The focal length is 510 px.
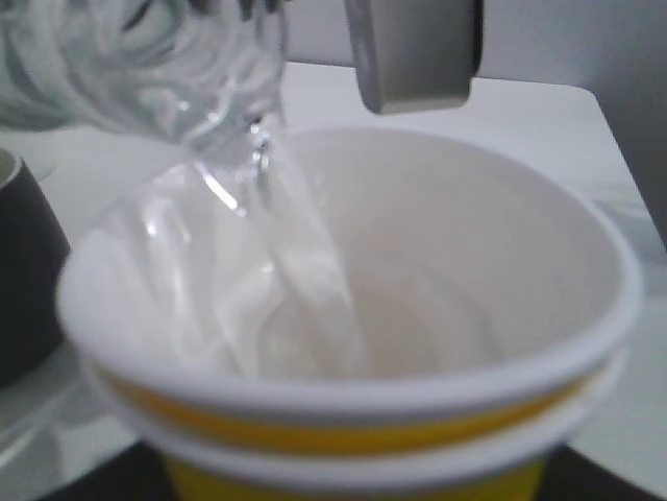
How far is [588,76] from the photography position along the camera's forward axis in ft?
1.791

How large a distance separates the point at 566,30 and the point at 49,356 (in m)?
0.540

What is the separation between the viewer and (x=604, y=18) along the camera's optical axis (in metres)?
0.513

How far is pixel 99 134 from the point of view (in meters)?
0.451

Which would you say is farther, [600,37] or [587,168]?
[600,37]

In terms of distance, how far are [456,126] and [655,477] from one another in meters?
0.335

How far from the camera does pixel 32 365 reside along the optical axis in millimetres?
224

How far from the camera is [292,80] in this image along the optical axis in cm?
57.4

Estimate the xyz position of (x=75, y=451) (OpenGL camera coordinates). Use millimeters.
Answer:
(-97, -82, -194)

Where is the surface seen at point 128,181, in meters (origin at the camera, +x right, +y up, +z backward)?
(-0.151, 0.038, -0.380)

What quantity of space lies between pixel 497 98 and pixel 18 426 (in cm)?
48.5

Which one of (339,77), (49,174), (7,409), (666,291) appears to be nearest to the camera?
(7,409)

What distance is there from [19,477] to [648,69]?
0.605 m

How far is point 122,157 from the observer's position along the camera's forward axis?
413 mm

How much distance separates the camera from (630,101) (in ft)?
1.788

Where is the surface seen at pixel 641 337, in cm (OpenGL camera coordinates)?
(14.6, -5.0, -24.6)

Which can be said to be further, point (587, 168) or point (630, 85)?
point (630, 85)

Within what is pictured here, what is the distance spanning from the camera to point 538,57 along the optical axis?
55.3 centimetres

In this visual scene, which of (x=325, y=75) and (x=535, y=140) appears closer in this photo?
(x=535, y=140)

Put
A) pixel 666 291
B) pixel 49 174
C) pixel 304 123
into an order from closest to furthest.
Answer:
pixel 666 291 < pixel 49 174 < pixel 304 123

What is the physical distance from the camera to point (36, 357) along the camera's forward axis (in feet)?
0.738

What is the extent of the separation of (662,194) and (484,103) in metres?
0.249

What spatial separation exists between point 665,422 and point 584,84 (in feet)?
1.435
